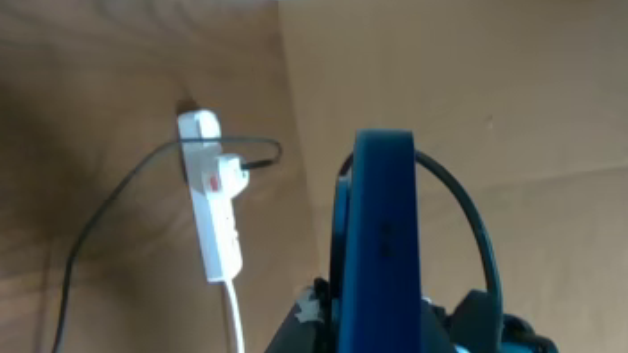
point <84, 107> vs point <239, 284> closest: Point <84, 107>.
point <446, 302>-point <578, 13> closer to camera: Point <578, 13>.
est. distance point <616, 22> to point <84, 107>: 81 centimeters.
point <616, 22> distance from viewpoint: 89 centimeters.
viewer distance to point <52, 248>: 50 centimeters.
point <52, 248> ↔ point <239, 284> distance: 34 centimeters.
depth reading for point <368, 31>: 103 centimeters.
